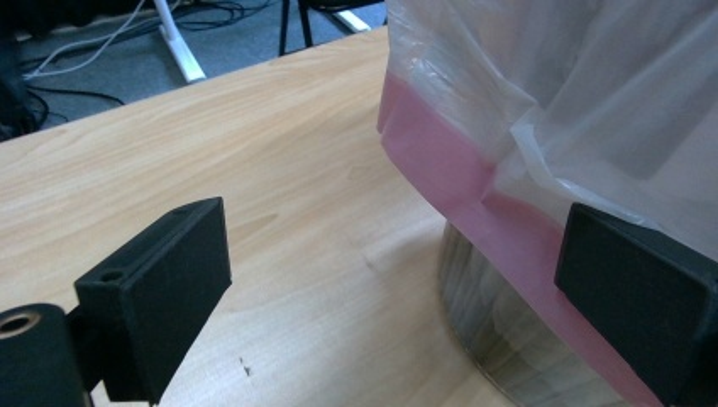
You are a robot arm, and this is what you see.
Locate the bin wall and estimate the distance from the camera (metres). Format: JSON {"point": [500, 340], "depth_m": 0.21}
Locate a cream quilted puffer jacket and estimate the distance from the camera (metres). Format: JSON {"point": null, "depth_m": null}
